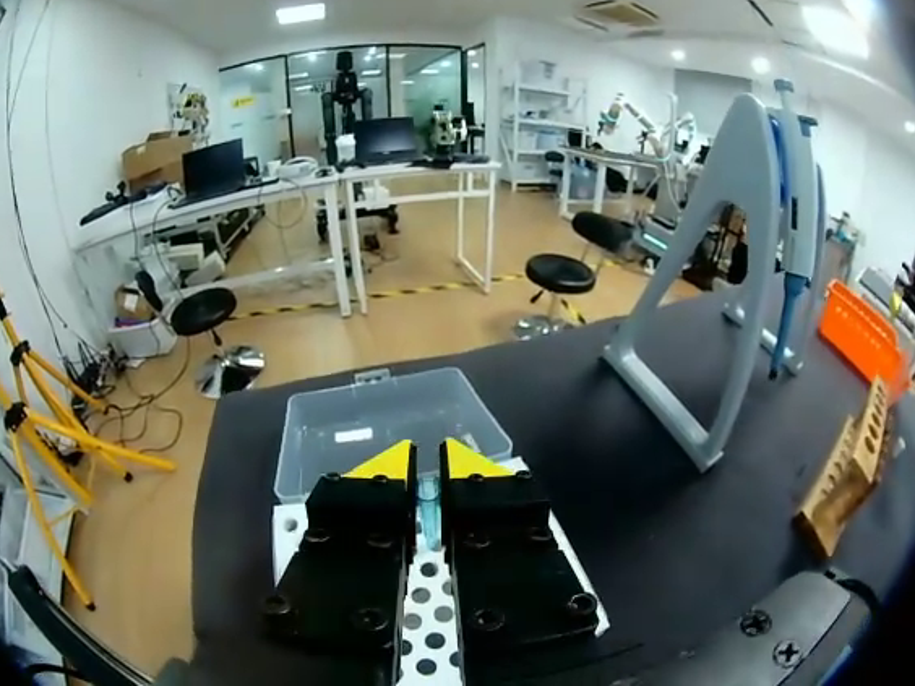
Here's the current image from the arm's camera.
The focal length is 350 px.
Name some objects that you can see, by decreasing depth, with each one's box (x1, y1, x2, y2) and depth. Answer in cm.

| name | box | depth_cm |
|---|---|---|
| black stool | [543, 151, 566, 178] | 394.9 |
| black computer monitor | [354, 117, 419, 164] | 175.7 |
| black computer monitor | [182, 139, 247, 198] | 139.8 |
| black stool | [170, 287, 264, 399] | 138.5 |
| black stool | [514, 253, 595, 341] | 134.8 |
| black stool | [571, 211, 633, 274] | 129.4 |
| clear plastic box | [274, 368, 513, 504] | 23.9 |

